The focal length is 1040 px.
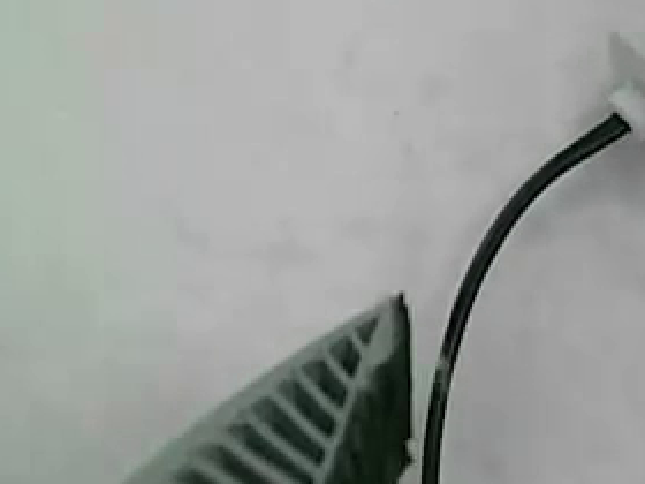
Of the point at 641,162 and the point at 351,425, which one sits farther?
the point at 641,162

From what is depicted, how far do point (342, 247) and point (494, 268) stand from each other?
0.03 metres

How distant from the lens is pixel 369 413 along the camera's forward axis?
0.11 m

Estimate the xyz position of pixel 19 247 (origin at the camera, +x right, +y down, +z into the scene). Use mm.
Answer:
(-70, 1, 257)

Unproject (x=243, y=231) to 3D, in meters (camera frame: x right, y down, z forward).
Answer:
(-0.017, -0.002, 0.235)

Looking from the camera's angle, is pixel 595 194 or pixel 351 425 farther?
pixel 595 194

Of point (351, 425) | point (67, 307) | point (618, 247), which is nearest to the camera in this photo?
point (351, 425)

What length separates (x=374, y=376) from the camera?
0.11m

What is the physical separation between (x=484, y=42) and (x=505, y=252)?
0.166 ft

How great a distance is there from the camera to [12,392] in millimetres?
243

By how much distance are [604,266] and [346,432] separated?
0.11 metres

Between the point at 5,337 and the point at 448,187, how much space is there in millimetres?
105

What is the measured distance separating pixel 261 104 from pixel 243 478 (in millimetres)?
153

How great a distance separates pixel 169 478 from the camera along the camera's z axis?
0.331 feet

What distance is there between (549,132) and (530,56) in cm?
2.0

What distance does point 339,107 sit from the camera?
0.24 metres

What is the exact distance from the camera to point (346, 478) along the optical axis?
10.3 centimetres

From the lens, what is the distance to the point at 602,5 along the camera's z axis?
0.22 metres

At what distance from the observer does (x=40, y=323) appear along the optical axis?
0.25m

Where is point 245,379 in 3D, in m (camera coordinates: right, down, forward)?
(-0.015, 0.028, 0.222)

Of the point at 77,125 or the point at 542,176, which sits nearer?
the point at 542,176

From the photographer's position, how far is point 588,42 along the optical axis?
0.22 meters

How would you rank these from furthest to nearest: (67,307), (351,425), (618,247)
(67,307) > (618,247) > (351,425)
